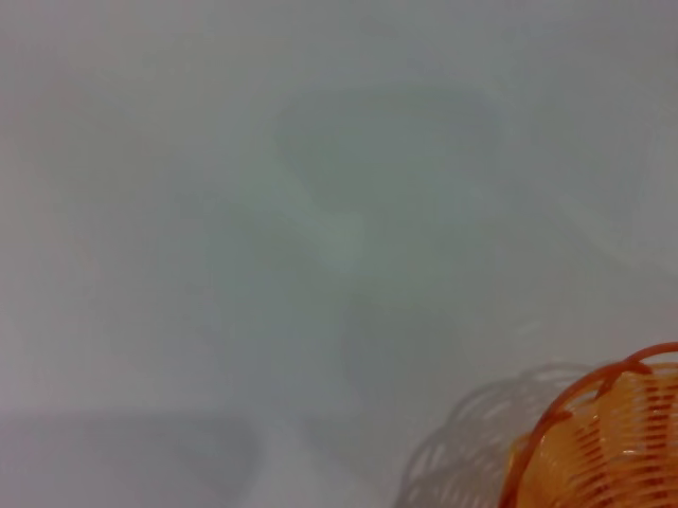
Question: Which of these is closer to the viewer: point 190,340 or point 456,56? Tell me briefly.
Answer: Comparing how far point 190,340 and point 456,56 are from the camera, the nearer is point 190,340.

Question: how far apart point 455,145 and point 230,273
In millimeters, please. Tell me briefly.
Answer: The distance from point 455,145 to point 230,273 is 120 mm.

Question: Please compare point 230,273 and point 455,145 and say which is nearer to the camera. Tell me briefly.
Answer: Of point 230,273 and point 455,145, the lower depth value goes to point 230,273.

Question: Can you tell how far point 400,215 is from the camera (millimeters)? Tell me briefly.
Answer: Point 400,215 sits 272 mm from the camera.

Question: Who's closer to the camera, point 248,224 or point 306,38? Tell me briefly.
Answer: Of point 248,224 and point 306,38, the lower depth value goes to point 248,224.

Question: Taking depth into account, what's the distance between point 190,340 and point 248,224 (millimeters)? Tell me briefly.
Answer: The direct distance between point 190,340 and point 248,224 works out to 52 mm.

